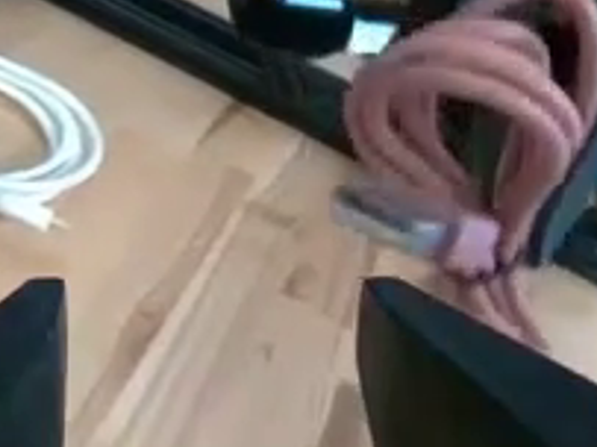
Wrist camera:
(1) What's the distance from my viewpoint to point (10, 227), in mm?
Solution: Roughly 465 mm from the viewpoint.
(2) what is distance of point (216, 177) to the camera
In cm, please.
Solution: Point (216, 177) sits about 58.8 cm away.
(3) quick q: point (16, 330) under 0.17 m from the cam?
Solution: Yes.
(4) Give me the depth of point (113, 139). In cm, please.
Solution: 57.0 cm from the camera.
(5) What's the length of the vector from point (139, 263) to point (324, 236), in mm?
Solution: My estimate is 140 mm.
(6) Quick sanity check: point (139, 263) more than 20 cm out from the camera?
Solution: Yes.
